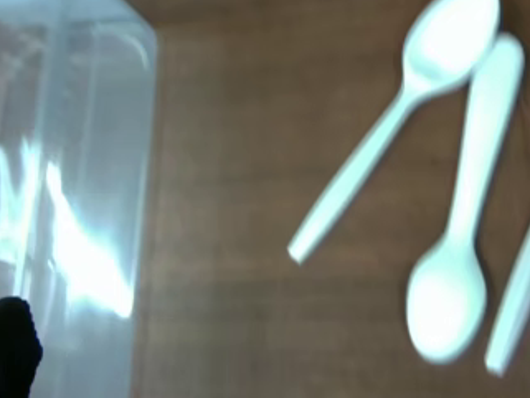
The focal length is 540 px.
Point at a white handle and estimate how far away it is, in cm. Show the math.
Pixel: (355, 169)
Edge pixels: (292, 257), (411, 94)
Span in pixels = √((411 − 292)² + (257 − 94)²) = 202 px
Real span ≈ 10.3 cm
Depth = focal length × real span ÷ span in pixels = 540 × 10.3 ÷ 202 = 27.5 cm
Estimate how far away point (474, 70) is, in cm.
26.7
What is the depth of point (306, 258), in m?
0.271
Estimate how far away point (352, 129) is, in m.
0.281
